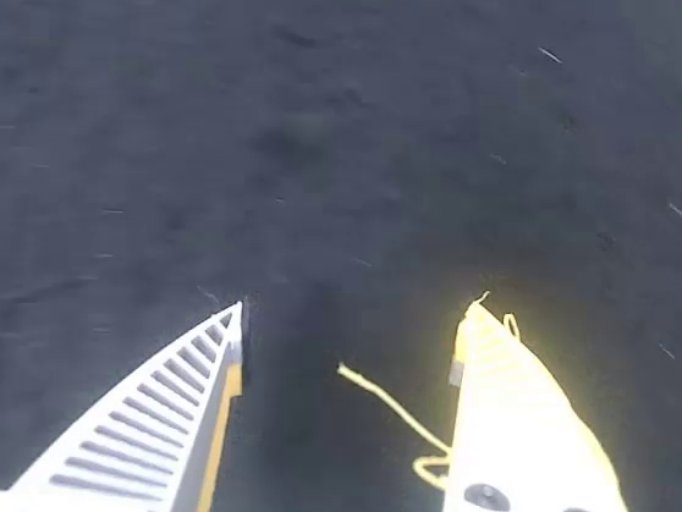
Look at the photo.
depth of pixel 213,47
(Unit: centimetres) 18.4 cm
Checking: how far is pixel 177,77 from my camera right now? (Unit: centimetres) 17.9 cm
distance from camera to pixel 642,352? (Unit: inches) 7.6 in
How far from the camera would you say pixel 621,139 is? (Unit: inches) 8.3 in
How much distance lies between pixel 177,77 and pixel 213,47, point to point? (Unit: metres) 0.017 m
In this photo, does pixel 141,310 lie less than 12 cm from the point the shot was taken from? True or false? False
